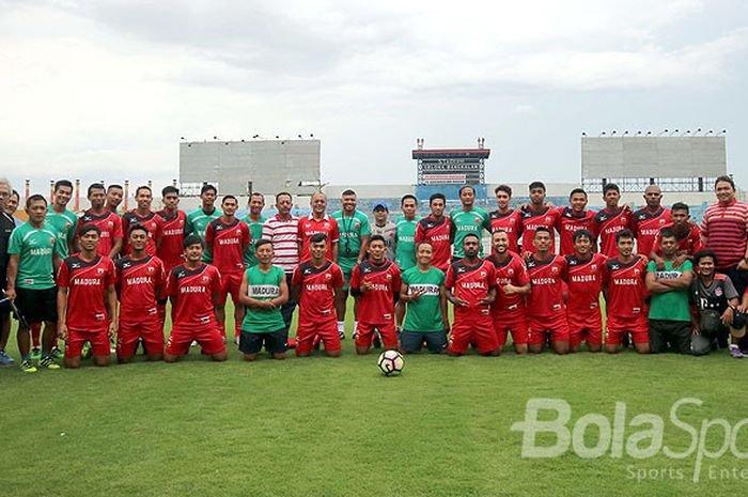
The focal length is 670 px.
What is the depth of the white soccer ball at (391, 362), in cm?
593.8
